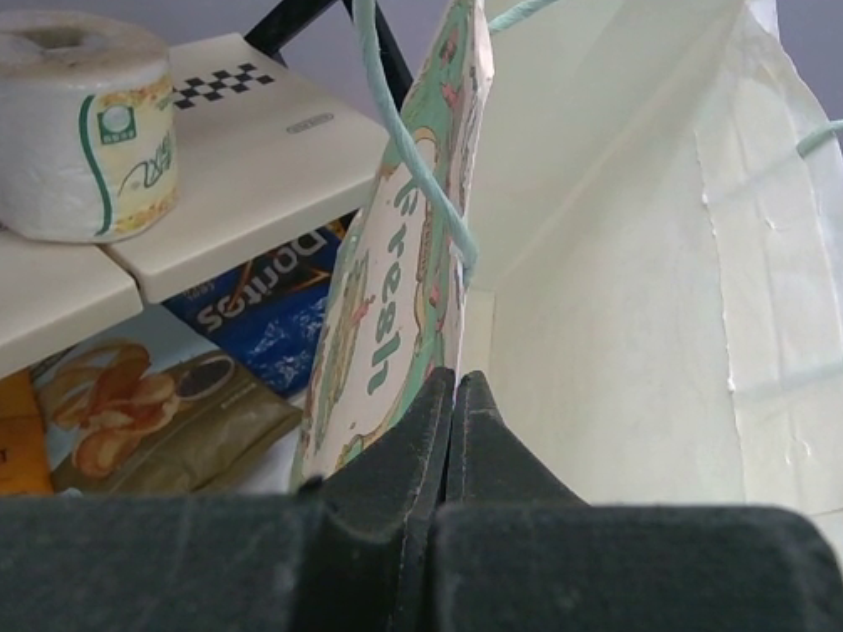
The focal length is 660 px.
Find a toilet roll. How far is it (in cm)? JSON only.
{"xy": [64, 94], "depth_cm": 31.3}
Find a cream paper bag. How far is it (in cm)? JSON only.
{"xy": [671, 300], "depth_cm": 25.2}
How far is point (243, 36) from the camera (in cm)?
59.1
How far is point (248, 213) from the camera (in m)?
0.413
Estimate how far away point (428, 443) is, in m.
0.100
